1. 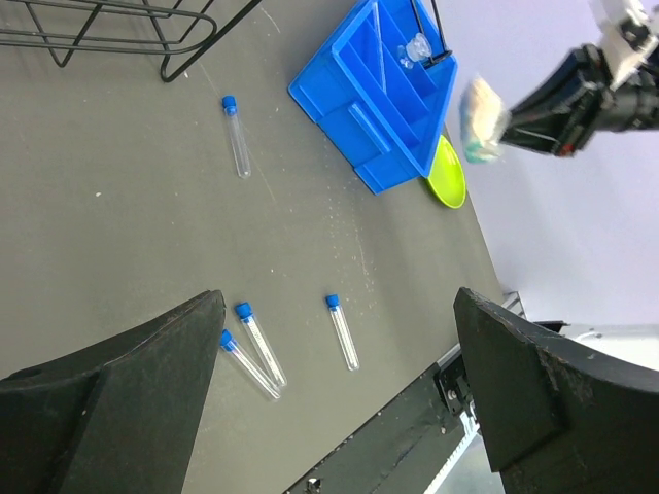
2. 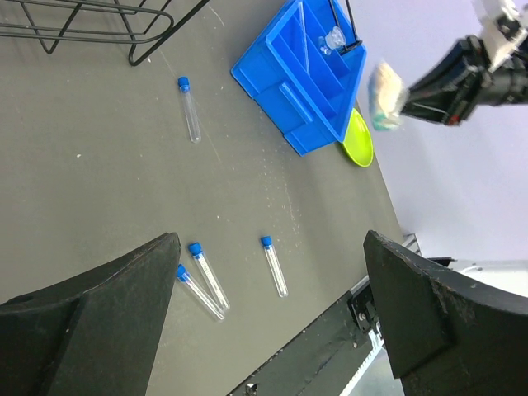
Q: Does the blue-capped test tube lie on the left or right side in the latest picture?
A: left
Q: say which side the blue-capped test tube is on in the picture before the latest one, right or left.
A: left
